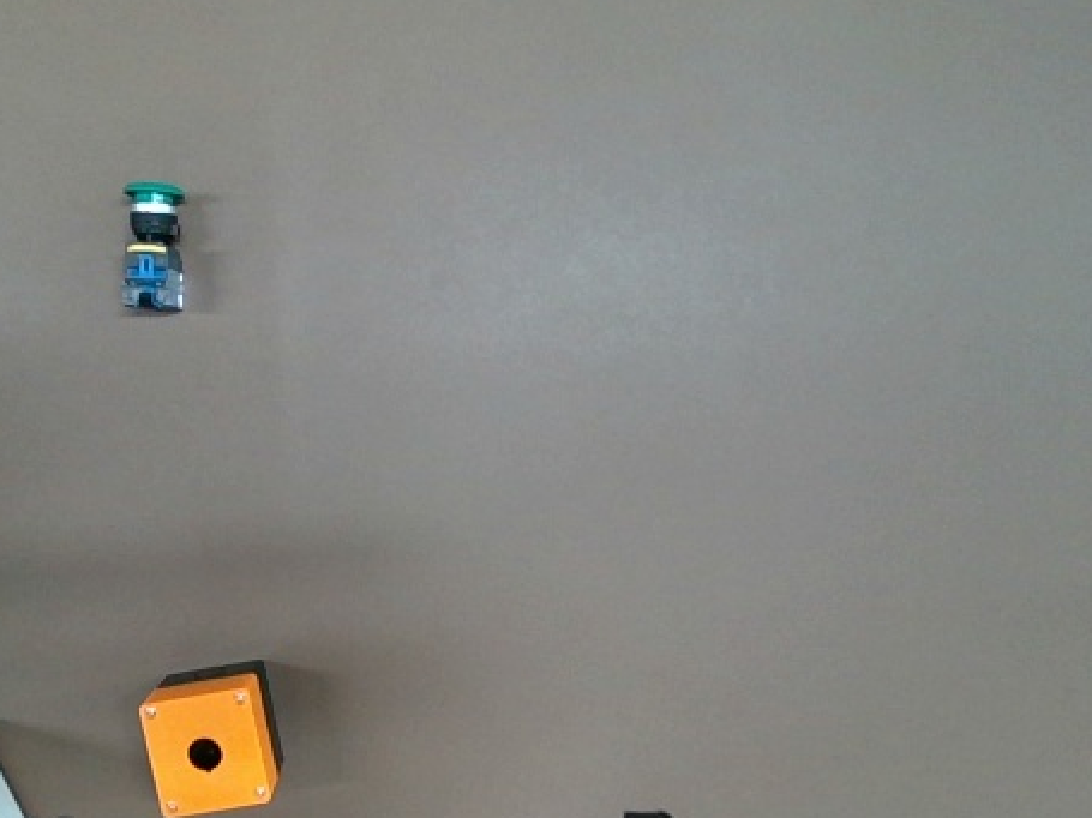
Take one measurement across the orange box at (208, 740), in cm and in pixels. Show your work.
Physical size ≈ 8.2 cm
Edge pixels: (147, 751), (275, 730)
Size in pixels = √((275 - 147)² + (751 - 730)²) = 130 px
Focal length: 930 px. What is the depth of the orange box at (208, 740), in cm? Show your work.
Depth = focal length · physical size / size in pixels = 930 · 8.2 / 130 = 58.7 cm
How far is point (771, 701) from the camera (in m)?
0.65
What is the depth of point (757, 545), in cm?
63.7
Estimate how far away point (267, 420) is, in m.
0.63
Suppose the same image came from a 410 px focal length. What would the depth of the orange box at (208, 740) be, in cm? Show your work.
Depth = focal length · physical size / size in pixels = 410 · 8.2 / 130 = 25.9 cm
